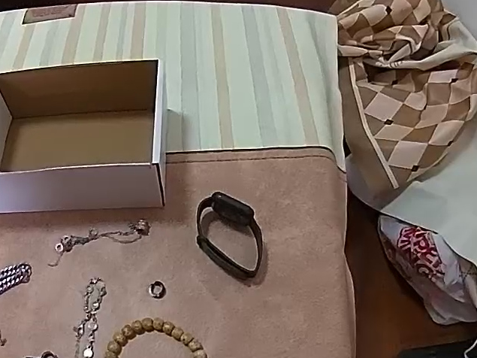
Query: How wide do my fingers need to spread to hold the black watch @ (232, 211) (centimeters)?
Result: around 5.6 centimetres
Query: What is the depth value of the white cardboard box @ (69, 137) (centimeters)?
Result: around 43.9 centimetres
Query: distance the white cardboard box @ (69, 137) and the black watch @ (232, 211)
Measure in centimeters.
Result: around 19.2 centimetres
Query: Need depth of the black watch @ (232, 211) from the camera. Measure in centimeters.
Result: around 39.1 centimetres
